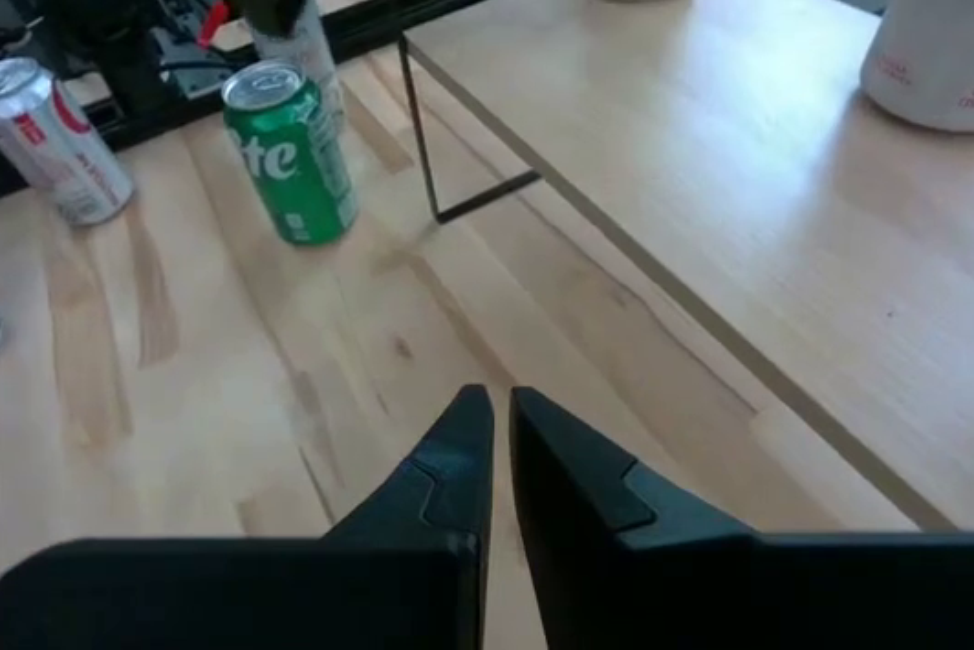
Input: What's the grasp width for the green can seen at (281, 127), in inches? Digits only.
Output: 2.5
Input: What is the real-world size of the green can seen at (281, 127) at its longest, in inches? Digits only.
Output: 5.0
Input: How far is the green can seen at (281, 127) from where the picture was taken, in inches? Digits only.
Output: 14.4
